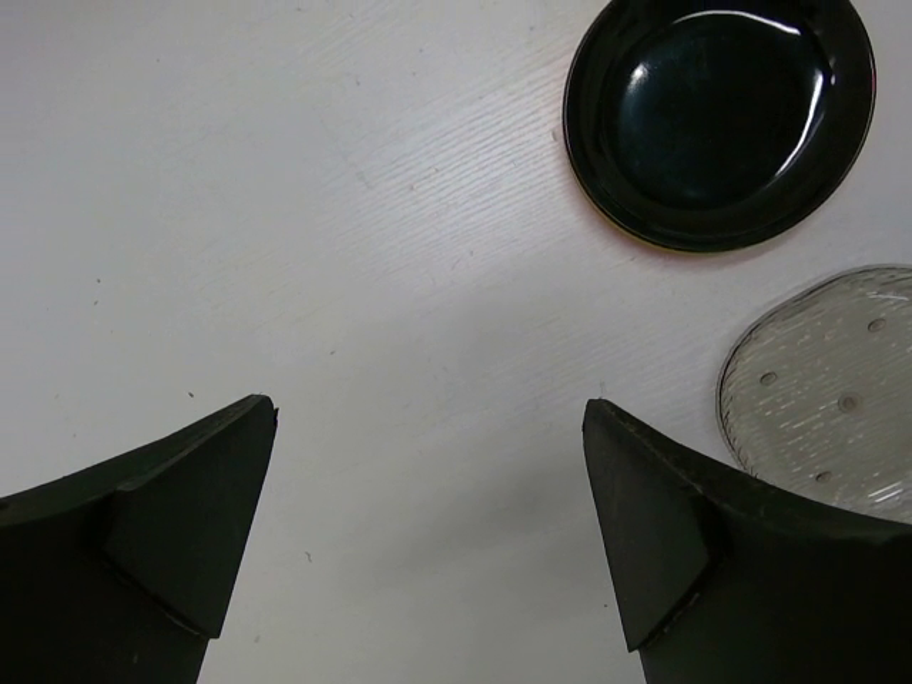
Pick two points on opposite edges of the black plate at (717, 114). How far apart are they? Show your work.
Physical span ~ 15.0 cm
Edges: (565, 126), (868, 126)
Span in pixels = 868 - 565 = 303 px
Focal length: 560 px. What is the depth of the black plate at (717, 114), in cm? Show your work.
Distance from the camera = focal length * physical span / span in pixels = 560 * 15.0 / 303 = 27.7 cm
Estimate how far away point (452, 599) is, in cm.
36.9
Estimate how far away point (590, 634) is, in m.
0.35
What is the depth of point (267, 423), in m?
0.15
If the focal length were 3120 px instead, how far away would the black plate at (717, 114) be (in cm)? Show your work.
Distance from the camera = focal length * physical span / span in pixels = 3120 * 15.0 / 303 = 154.5 cm
